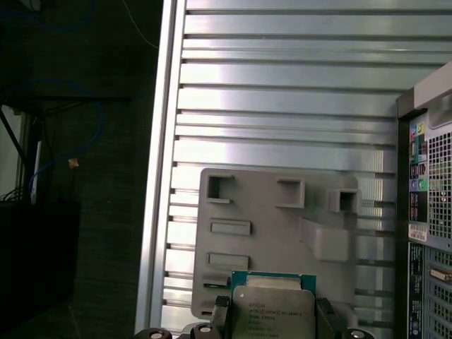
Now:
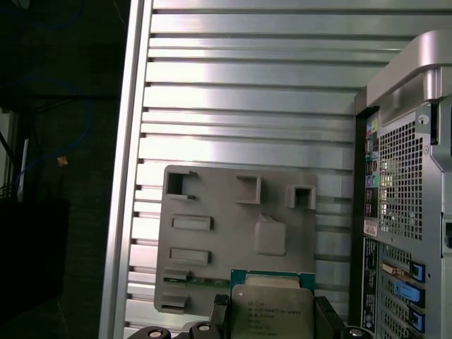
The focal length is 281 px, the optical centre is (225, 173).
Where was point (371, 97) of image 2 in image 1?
[420, 99]
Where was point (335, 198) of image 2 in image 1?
[375, 202]
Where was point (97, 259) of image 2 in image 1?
[108, 262]
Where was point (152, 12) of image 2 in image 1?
[186, 13]
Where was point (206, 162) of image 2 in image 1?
[243, 165]
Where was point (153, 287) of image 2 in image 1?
[190, 292]
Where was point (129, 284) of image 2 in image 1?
[165, 290]
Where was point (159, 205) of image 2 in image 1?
[195, 209]
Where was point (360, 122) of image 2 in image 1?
[403, 124]
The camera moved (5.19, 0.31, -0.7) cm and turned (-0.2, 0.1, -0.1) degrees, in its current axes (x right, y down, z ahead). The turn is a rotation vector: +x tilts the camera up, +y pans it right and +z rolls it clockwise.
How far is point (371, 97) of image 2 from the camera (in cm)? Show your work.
In image 1: (420, 99)
Lens distortion: small
Corrected for the turn = (420, 99) rotated by (0.2, -0.1, 0.1) degrees = (420, 98)
Shift in x = 420 - 371 = 49 px
Pixels from centre = 420 - 225 = 195 px
Depth = (focal length * move right - pixels from centre * move ahead) / shift = (281 * 5.19 - 195 * (-0.7)) / 49 = (1458.39 - (-136.5)) / 49 = 1594.89 / 49 = 32.5 cm
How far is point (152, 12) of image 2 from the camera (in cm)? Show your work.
In image 1: (186, 13)
Lens distortion: small
Corrected for the turn = (186, 13) rotated by (0.2, -0.1, 0.1) degrees = (186, 12)
Shift in x = 186 - 152 = 34 px
Pixels from centre = 186 - 225 = -39 px
Depth = (focal length * move right - pixels from centre * move ahead) / shift = (281 * 5.19 - (-39) * (-0.7)) / 34 = (1458.39 - 27.3) / 34 = 1431.09 / 34 = 42.1 cm
